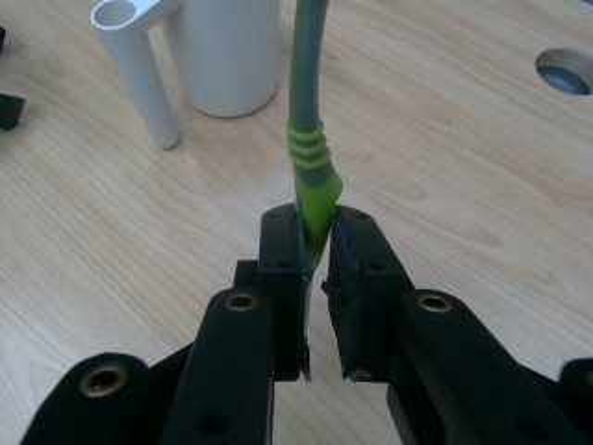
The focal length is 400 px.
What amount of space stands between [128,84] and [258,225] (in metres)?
0.106

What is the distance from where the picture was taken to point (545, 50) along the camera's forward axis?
0.322 metres

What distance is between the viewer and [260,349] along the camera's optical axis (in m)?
0.060

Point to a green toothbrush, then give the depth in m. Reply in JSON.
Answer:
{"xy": [310, 139], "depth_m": 0.088}

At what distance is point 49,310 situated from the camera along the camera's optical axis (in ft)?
0.702

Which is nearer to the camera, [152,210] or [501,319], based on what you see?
[501,319]

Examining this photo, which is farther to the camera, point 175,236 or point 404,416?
point 175,236

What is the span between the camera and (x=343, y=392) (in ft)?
0.667

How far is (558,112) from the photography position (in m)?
0.294

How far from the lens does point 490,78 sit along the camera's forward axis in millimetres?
307

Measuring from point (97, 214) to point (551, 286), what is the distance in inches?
10.64

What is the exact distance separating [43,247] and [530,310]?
0.281 m

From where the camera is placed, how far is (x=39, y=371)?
0.654 ft

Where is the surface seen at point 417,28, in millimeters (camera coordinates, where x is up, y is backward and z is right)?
(156, -329, 97)

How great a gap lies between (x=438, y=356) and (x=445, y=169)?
229mm

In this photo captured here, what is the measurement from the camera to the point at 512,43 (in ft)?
1.064

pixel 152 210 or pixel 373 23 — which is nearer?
pixel 152 210

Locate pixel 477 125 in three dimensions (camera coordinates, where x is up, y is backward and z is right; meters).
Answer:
(0.068, -0.286, 0.125)
